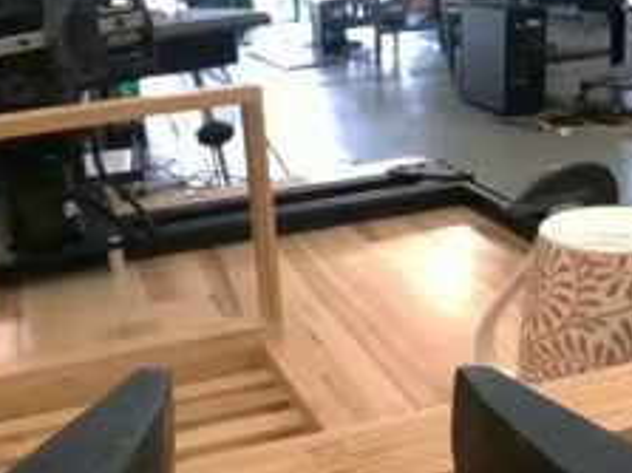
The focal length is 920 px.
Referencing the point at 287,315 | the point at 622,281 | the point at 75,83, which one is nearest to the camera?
the point at 622,281

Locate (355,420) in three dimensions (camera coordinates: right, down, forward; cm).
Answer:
(1.9, 9.5, 47.6)

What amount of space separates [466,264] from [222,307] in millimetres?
187

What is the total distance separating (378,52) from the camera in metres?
5.103

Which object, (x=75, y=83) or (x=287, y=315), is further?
(x=287, y=315)

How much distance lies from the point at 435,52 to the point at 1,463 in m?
5.204

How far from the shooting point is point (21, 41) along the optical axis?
542 millimetres

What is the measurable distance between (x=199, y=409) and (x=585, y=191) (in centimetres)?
39.1

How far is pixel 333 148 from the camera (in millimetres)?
4010

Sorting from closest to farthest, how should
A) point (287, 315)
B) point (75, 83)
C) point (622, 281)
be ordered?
point (622, 281)
point (75, 83)
point (287, 315)

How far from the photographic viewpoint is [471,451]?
102mm

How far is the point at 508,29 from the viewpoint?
15.130 ft

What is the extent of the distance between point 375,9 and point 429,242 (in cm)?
445.1

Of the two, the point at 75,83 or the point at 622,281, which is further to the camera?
the point at 75,83

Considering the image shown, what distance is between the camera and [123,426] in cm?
8.6

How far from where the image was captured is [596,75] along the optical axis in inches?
197.83

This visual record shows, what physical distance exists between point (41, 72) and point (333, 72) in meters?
4.832

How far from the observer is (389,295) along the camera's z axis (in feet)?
2.104

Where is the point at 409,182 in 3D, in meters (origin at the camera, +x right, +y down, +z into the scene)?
(0.085, -0.050, 0.863)

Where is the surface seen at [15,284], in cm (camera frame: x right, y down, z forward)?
(-24.1, 3.9, 71.5)

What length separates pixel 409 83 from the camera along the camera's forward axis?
17.028 ft

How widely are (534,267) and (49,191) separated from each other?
43.2 centimetres

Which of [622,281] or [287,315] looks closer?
[622,281]
